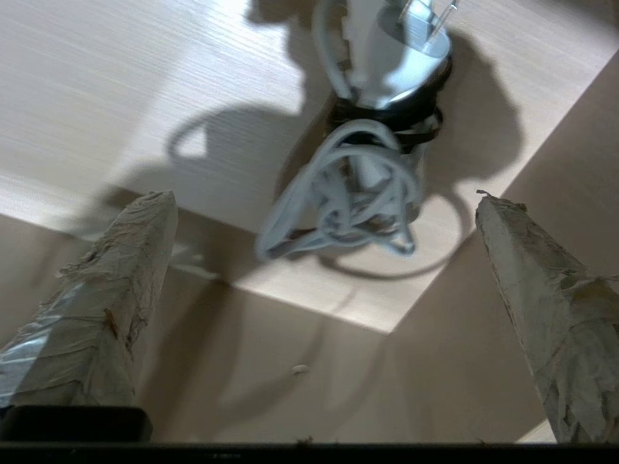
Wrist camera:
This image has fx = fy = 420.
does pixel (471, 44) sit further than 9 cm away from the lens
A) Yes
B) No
A
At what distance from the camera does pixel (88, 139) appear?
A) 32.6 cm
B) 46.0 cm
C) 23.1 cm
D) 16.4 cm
C
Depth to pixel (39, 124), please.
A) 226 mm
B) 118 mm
A
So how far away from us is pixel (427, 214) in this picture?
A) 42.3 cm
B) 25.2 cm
B
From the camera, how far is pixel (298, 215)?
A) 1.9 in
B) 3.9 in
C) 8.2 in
C
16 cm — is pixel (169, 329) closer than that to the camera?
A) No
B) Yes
A
